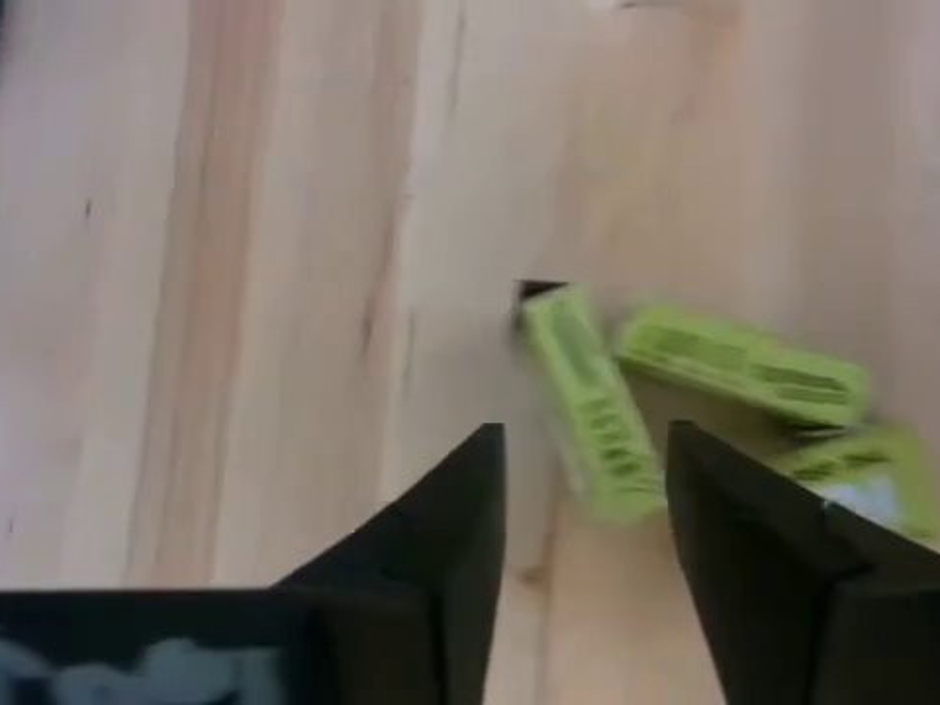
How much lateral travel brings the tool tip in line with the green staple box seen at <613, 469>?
From here, 0.4 cm right.
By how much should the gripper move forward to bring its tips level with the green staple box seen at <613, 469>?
Around 1.9 cm forward.
